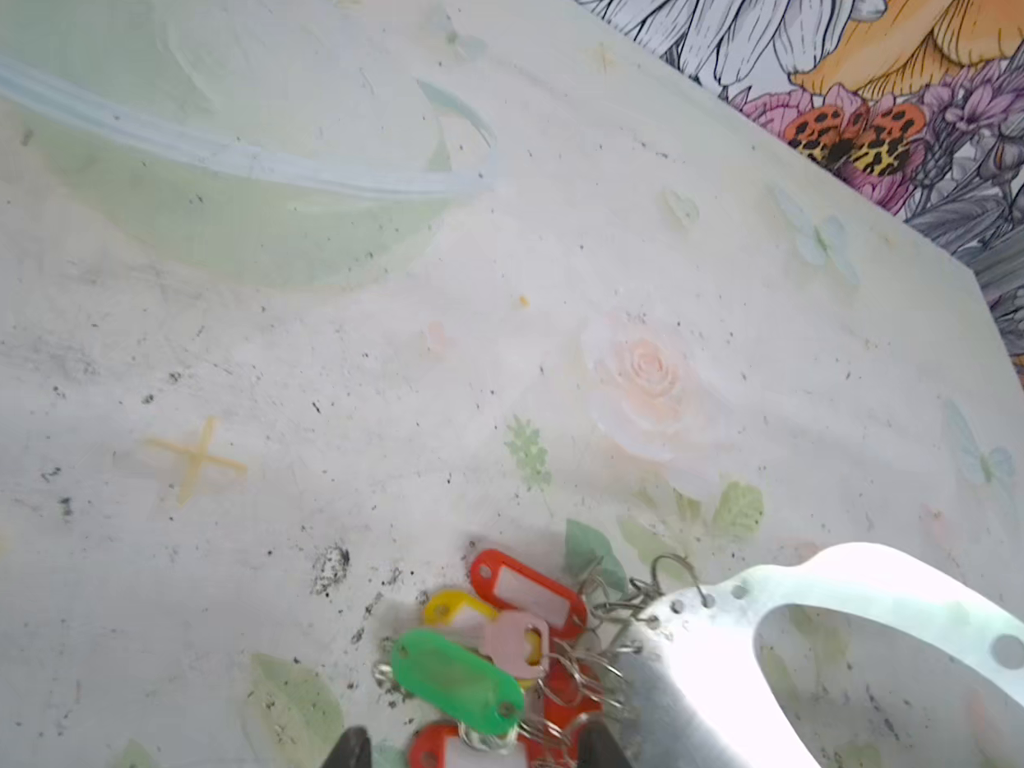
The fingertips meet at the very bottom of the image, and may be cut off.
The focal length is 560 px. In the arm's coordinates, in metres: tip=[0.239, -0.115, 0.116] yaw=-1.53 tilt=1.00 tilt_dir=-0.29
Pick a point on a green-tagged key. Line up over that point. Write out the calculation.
Green-tagged key: at (440, 669)
Spot straight below the gripper: (323, 752)
Offset right in the image ≈ 0.032 m
Offset up in the image ≈ 0.023 m
Image right, in the arm's axes = (cos(yaw), sin(yaw)) = (cos(-1.53), sin(-1.53)) = (0.041, -0.999)
Image up, in the arm's axes = (-sin(yaw), cos(yaw)) = (0.999, 0.041)
Move = offset right · image right + offset up · image up = 0.032 · (0.041, -0.999) + 0.023 · (0.999, 0.041) = (0.024, -0.031) m
New position = tip + move = (0.239, -0.115) + (0.024, -0.031) = (0.263, -0.146) m
Distance to move = √(0.024² + (-0.031)²) = 0.039 m
Lined up already (within 0.02 m)? 0.039 ≥ 0.02, so no
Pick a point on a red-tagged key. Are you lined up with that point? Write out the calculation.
Red-tagged key: at (511, 587)
Spot straight below the gripper: (323, 752)
Offset right in the image ≈ 0.070 m
Offset up in the image ≈ 0.055 m
Image right, in the arm's axes = (cos(yaw), sin(yaw)) = (cos(-1.53), sin(-1.53)) = (0.041, -0.999)
Image up, in the arm's axes = (-sin(yaw), cos(yaw)) = (0.999, 0.041)
Move = offset right · image right + offset up · image up = 0.070 · (0.041, -0.999) + 0.055 · (0.999, 0.041) = (0.058, -0.068) m
New position = tip + move = (0.239, -0.115) + (0.058, -0.068) = (0.297, -0.183) m
Distance to move = √(0.058² + (-0.068)²) = 0.089 m
Lined up (within 0.02 m)? 0.089 ≥ 0.02, so no
